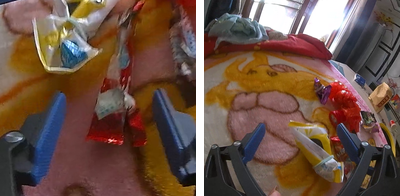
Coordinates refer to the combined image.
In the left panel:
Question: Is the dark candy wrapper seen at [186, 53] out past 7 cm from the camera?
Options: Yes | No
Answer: Yes

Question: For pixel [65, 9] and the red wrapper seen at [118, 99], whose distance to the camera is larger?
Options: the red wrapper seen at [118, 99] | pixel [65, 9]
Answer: pixel [65, 9]

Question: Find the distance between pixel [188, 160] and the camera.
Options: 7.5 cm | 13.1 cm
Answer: 7.5 cm

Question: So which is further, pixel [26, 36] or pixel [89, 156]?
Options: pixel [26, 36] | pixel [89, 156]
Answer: pixel [26, 36]

